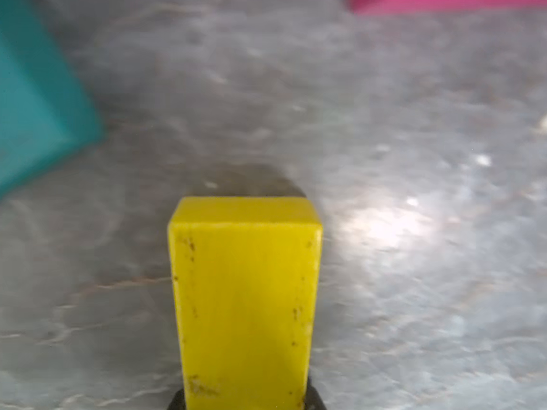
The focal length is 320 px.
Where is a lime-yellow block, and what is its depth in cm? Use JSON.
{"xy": [245, 245], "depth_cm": 5.9}
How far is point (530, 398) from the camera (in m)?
0.097
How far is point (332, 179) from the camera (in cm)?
6.9
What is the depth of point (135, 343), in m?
0.087
